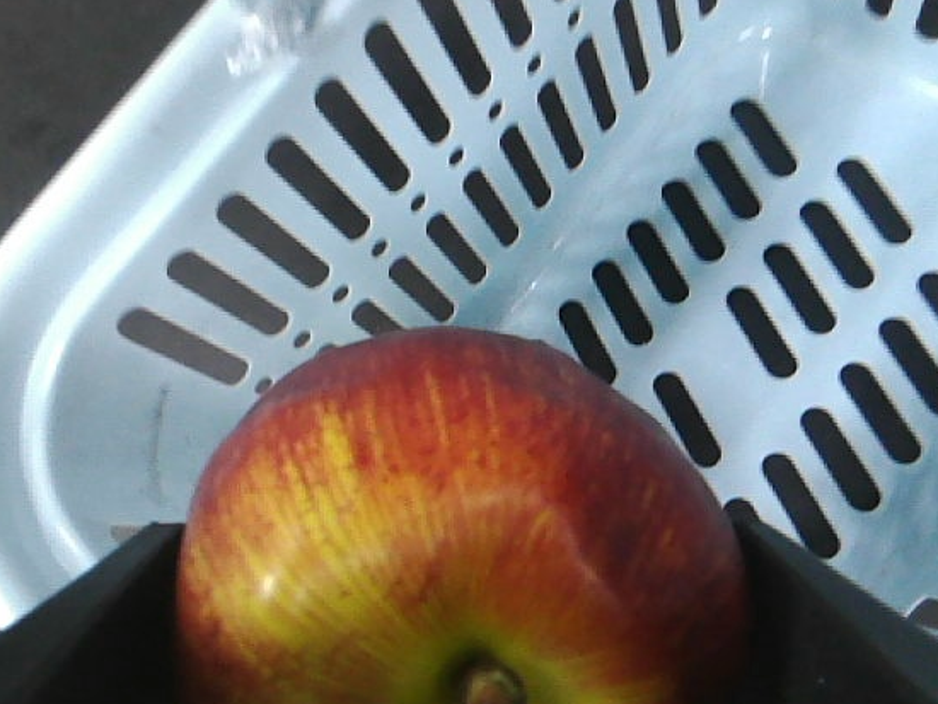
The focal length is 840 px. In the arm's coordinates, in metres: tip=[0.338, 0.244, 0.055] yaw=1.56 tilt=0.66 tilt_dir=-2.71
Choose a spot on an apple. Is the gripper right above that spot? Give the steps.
Apple: at (459, 573)
Spot straight below the gripper: (456, 600)
Gap right in the image ≈ 0.010 m
Gap up in the image ≈ 0.004 m
Image right, in the arm's axes = (cos(yaw), sin(yaw)) = (cos(1.56), sin(1.56)) = (0.011, 1.000)
Image up, in the arm's axes = (-sin(yaw), cos(yaw)) = (-1.000, 0.011)
Move = gap right · image right + gap up · image up = 0.010 · (0.011, 1.000) + 0.004 · (-1.000, 0.011) = (-0.004, 0.010) m
New position = tip + move = (0.338, 0.244) + (-0.004, 0.010) = (0.334, 0.254) m
Length of the move = √((-0.004)² + 0.010²) = 0.011 m
Lined up (within 0.02 m)? 0.011 < 0.02, so yes
